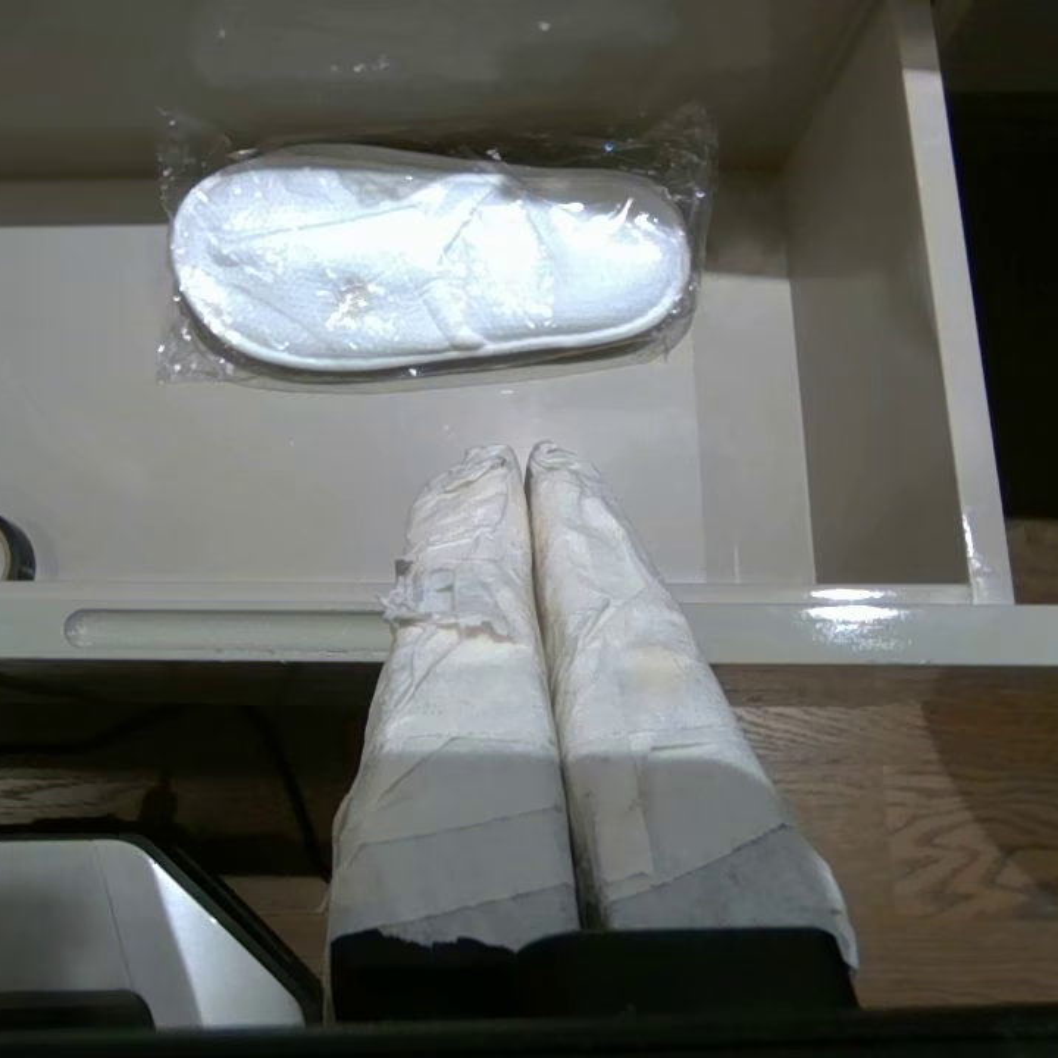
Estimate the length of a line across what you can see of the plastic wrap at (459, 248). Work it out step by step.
True span ≈ 28.4 cm
Endpoints: (171, 254), (703, 243)
Span in the image = sqrt((703 - 171)^2 + (254 - 243)^2) = 532 px
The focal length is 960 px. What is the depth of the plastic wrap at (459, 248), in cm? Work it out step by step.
Depth = focal length * true span / span in the image = 960 * 28.4 / 532 = 51.2 cm
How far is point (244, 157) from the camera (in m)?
0.52
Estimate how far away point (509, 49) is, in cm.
44.8
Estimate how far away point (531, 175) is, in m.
0.51
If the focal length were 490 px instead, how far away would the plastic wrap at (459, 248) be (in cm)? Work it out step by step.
Depth = focal length * true span / span in the image = 490 * 28.4 / 532 = 26.2 cm
